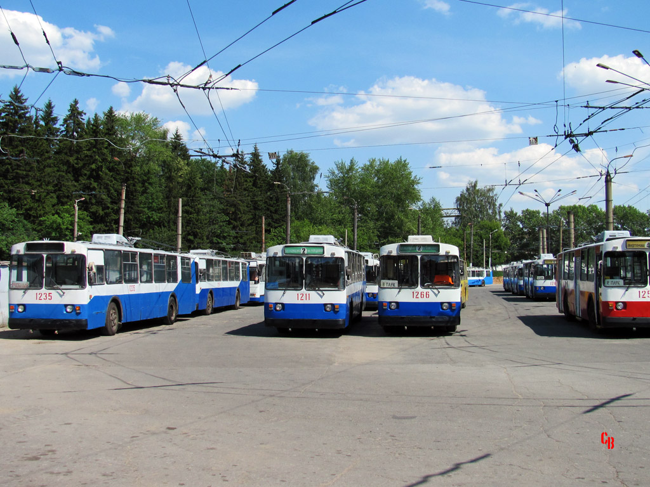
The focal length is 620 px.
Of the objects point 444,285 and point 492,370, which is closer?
point 492,370

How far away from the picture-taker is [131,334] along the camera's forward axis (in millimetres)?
18562

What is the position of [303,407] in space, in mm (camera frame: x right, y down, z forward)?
(-275, 2123, 8023)

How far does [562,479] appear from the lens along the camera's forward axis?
516 cm

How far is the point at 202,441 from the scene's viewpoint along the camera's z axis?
6.34 m

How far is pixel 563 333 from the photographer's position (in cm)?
1806

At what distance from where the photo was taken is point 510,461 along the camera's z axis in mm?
5672

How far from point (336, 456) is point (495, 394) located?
3.96 meters

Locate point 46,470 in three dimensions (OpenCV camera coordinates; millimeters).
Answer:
(-2392, 1951, 5316)

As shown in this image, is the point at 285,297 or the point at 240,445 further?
the point at 285,297

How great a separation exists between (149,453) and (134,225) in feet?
200

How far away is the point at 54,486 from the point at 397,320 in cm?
1322

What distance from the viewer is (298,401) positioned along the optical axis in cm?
845

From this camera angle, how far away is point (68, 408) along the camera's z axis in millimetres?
7949

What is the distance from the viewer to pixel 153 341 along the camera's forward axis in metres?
16.3

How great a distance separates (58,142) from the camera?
201ft

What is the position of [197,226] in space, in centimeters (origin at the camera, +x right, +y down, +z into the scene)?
(-1346, -185, 6556)

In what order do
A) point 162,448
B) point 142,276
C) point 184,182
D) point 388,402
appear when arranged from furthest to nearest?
point 184,182 → point 142,276 → point 388,402 → point 162,448

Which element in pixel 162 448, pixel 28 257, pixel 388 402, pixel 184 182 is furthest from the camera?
pixel 184 182

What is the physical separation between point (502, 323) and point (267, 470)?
59.1ft

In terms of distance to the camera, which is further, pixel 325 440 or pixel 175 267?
pixel 175 267

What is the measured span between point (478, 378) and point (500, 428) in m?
3.57

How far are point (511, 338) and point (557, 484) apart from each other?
40.8 ft
